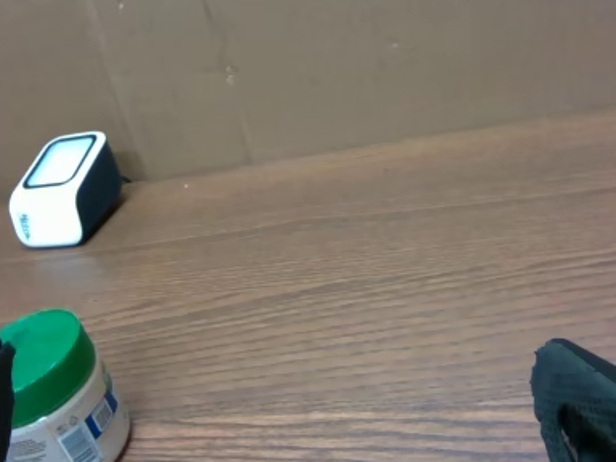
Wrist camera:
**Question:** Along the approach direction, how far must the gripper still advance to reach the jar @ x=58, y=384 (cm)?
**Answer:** 12.7 centimeters

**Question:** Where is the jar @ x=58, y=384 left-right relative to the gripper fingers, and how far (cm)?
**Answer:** 11.9 centimeters left

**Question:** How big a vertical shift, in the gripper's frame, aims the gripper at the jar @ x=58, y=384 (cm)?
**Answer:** 14.1 centimeters down

